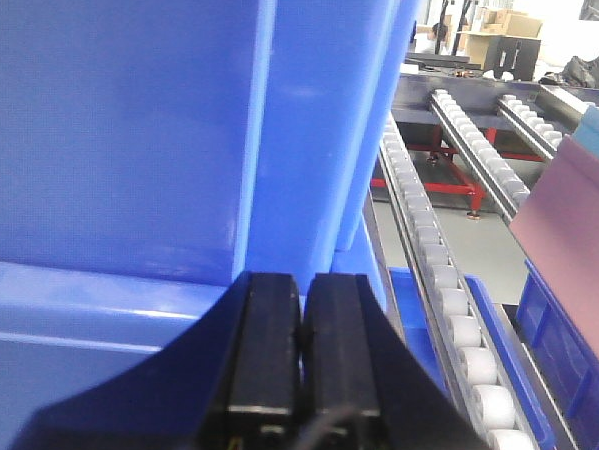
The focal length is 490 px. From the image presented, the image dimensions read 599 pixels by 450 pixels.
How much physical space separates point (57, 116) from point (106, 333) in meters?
0.083

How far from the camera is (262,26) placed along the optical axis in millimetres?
151

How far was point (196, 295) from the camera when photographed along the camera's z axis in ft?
0.672

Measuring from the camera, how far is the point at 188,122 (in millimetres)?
171

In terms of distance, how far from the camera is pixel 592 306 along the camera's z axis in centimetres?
41.2

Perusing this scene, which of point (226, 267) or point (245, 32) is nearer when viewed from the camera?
point (245, 32)

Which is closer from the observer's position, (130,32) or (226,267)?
(130,32)

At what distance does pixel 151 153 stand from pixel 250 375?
0.117 meters

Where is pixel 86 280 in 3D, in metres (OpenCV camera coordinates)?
(-0.085, 0.022, 0.200)

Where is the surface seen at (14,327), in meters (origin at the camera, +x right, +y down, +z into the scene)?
(-0.106, 0.038, 0.186)

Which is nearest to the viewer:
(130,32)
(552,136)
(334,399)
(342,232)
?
(334,399)

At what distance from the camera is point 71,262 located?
0.205 m

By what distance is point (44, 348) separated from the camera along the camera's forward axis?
0.195 meters

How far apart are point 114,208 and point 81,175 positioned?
0.017 m

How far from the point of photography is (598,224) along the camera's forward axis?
0.392 metres

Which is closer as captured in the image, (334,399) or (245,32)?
(334,399)

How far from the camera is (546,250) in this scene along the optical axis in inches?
18.73

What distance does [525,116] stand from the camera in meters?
1.035

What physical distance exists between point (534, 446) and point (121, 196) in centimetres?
34.3

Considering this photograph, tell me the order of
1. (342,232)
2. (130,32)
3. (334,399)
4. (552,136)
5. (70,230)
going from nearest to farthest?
(334,399) < (130,32) < (70,230) < (342,232) < (552,136)

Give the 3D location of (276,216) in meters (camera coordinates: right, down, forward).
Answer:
(-0.010, -0.004, 0.224)

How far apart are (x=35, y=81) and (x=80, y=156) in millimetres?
29

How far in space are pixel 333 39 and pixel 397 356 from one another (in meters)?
0.127
